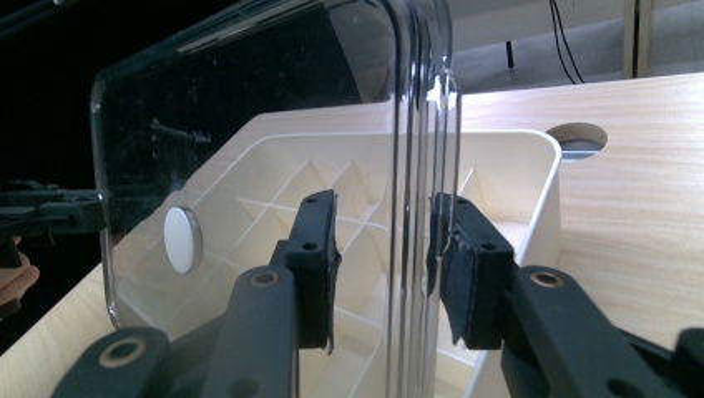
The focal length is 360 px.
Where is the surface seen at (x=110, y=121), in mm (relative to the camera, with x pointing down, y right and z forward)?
(-60, -184, 275)

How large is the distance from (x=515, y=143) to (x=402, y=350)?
0.168m

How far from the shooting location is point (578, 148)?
0.993ft

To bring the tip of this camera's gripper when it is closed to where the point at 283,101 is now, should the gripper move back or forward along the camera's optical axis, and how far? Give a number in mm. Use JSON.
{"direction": "forward", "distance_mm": 54}

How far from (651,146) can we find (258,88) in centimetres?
27.4

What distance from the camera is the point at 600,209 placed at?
238 mm

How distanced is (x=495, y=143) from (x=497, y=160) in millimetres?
12

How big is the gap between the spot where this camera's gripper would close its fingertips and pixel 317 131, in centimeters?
5.9

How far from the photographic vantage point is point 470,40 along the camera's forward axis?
4.825ft

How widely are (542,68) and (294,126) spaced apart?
68.66 inches

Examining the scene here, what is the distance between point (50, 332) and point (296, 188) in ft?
1.559

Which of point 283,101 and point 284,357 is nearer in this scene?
point 284,357

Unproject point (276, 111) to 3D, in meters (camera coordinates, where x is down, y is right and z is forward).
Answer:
(-0.041, -0.035, 0.169)

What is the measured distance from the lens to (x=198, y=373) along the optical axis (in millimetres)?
58

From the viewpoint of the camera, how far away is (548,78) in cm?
150.5

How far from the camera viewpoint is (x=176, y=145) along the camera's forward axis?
0.227 metres

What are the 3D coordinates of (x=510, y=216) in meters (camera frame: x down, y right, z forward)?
(0.012, 0.114, 0.257)

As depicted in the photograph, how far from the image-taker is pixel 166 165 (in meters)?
0.237

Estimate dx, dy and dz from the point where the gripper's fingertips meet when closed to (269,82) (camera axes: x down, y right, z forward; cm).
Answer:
(-6.4, -4.7, 5.6)

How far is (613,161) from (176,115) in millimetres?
302

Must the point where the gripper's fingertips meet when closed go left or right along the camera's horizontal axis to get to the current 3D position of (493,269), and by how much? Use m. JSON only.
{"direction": "right", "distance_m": 0.022}

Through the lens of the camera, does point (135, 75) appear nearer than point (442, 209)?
No

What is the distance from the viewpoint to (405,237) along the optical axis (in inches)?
3.39

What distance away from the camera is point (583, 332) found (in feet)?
0.189

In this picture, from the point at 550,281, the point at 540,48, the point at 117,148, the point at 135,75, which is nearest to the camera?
the point at 550,281

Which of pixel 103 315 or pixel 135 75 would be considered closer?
pixel 135 75

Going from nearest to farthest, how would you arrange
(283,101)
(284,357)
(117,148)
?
(284,357), (283,101), (117,148)
